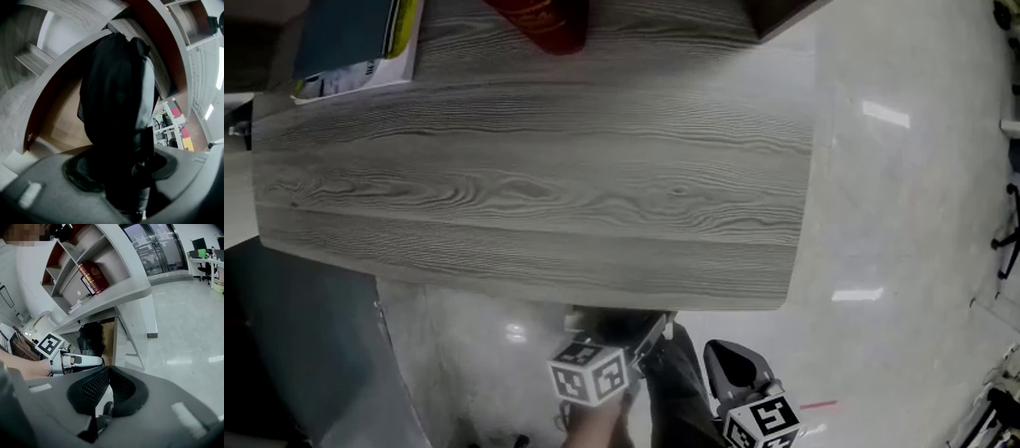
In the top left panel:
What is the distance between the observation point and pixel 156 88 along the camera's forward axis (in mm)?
134

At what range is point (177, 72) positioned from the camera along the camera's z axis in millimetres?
85

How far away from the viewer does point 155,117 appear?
8.831ft

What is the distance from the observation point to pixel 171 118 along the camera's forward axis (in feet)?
5.42

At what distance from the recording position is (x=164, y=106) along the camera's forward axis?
2.04 metres

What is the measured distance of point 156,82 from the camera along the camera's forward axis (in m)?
0.11

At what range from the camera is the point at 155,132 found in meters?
1.95

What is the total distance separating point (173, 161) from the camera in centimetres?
4.4

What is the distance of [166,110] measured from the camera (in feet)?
6.24
